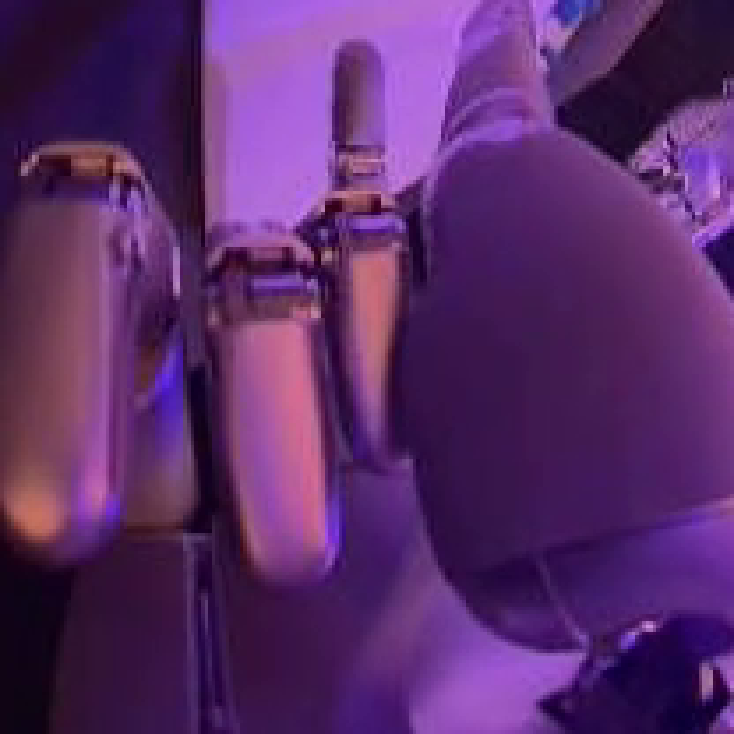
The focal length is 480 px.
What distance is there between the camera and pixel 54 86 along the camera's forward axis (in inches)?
4.88

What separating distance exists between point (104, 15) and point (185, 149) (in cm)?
7.4

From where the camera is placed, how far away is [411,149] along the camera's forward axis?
34.8 cm

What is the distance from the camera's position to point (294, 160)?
0.819ft

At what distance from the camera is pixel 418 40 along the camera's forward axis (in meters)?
0.227

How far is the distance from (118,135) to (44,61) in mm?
43

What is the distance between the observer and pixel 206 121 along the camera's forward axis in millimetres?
180

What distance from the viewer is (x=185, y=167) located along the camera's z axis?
0.650 feet

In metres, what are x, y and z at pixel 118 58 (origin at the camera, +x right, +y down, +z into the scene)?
(-0.085, -0.073, 0.131)

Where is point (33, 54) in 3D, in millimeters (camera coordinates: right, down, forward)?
(-103, -63, 111)

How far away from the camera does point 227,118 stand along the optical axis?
0.186 metres

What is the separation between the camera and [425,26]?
222mm

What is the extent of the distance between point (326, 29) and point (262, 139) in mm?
55

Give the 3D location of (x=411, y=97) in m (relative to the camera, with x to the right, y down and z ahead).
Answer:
(0.026, -0.135, 0.277)

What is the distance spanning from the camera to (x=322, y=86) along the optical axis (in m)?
0.213
